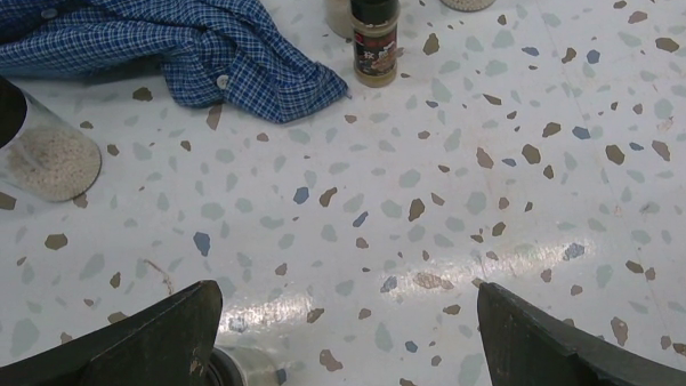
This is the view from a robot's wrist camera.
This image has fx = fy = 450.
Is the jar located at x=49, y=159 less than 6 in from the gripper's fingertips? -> no
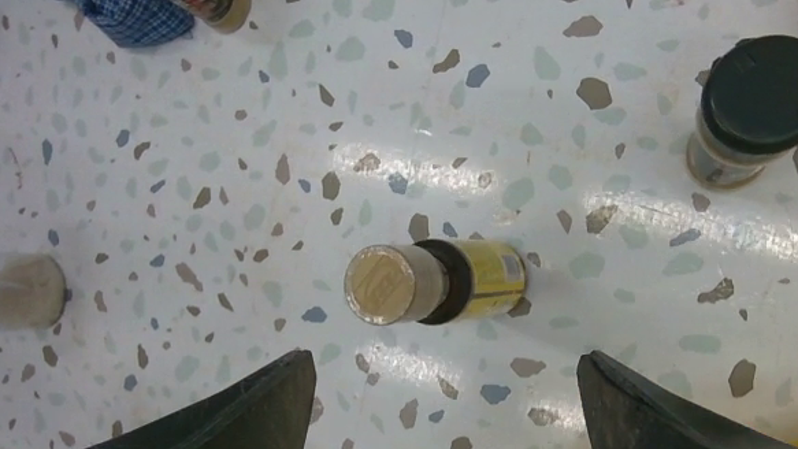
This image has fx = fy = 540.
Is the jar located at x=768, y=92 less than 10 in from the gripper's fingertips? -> yes
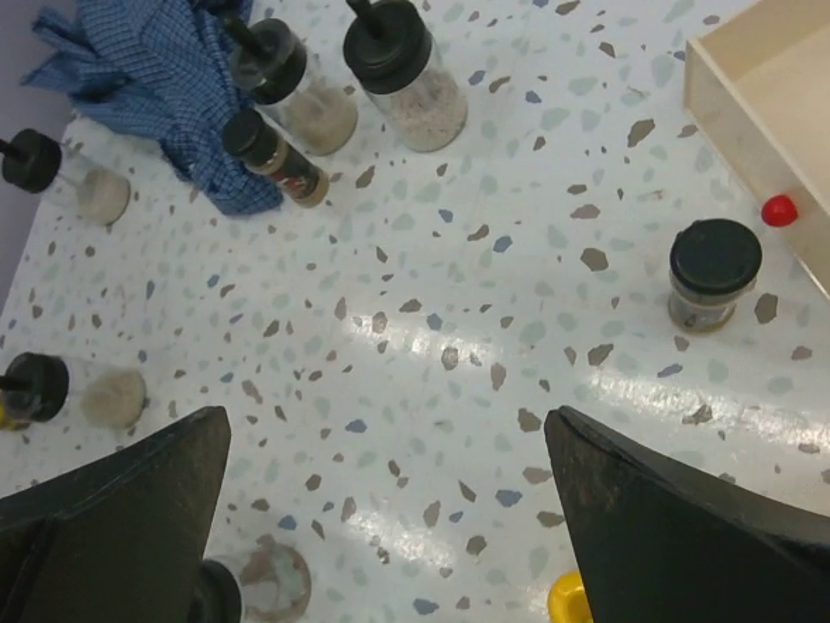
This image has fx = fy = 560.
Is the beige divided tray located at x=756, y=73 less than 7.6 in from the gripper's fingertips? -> no
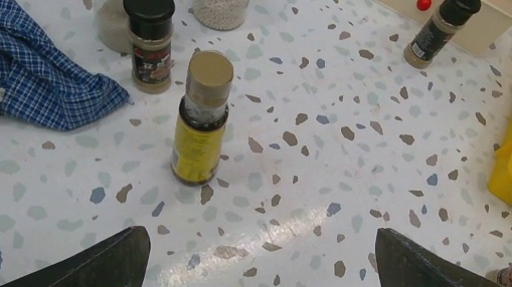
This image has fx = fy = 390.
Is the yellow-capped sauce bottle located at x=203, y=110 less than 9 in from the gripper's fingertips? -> yes
